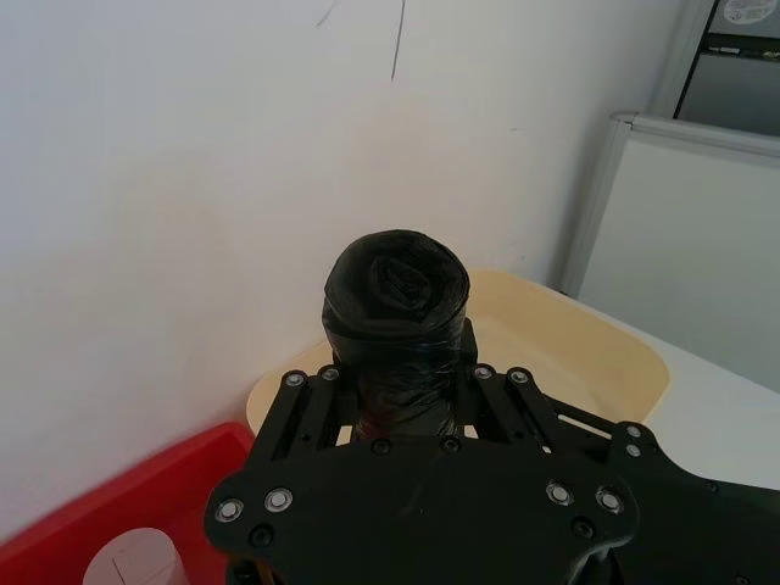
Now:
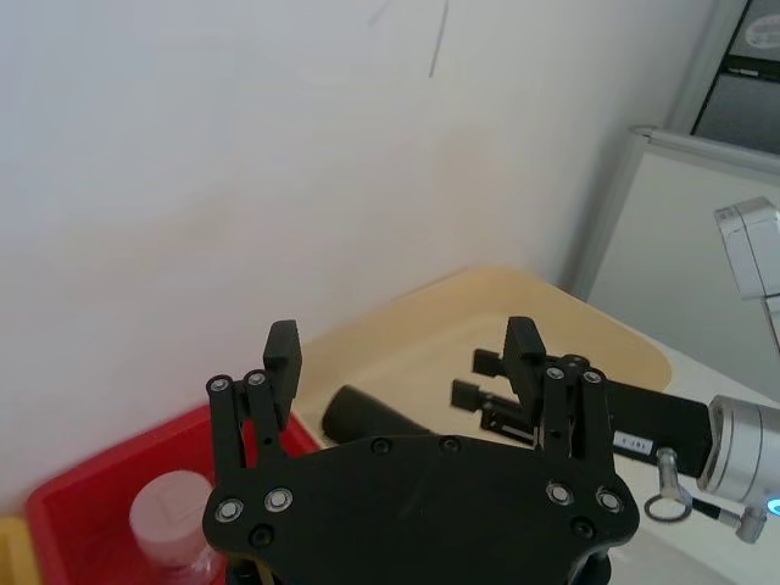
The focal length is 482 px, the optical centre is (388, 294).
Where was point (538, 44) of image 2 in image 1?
[507, 34]
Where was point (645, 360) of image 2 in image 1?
[640, 361]
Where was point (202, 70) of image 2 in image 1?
[126, 86]
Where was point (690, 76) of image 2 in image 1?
[669, 57]
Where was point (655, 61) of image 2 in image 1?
[632, 44]
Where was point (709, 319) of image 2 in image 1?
[704, 308]
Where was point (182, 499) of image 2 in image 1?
[141, 561]
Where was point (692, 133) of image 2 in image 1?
[675, 117]
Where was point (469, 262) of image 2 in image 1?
hidden
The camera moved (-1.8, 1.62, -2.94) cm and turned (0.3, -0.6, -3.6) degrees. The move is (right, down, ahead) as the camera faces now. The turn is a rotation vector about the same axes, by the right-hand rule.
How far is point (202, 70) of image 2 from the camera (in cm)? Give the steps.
In image 1: (126, 86)
Lens distortion: small
Without the rotation = (126, 86) rotated by (-0.3, 0.6, 3.6) degrees = (146, 74)
Shift in x = 146 - 202 = -56 px
Pixels from centre = 146 - 388 = -242 px
Depth = (focal length · move right - pixels from centre · move ahead) / shift = (482 · (-1.8) - (-242) · (-2.94)) / (-56) = (-867.6 - 711.48) / (-56) = -1579.08 / (-56) = 28.2 cm
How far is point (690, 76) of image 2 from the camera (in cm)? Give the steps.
In image 1: (669, 57)
Lens distortion: small
Without the rotation = (669, 57) rotated by (-0.3, 0.6, 3.6) degrees = (689, 77)
Shift in x = 689 - 690 = -1 px, too small to triangulate
Depth by eye ≈ 81.8 cm
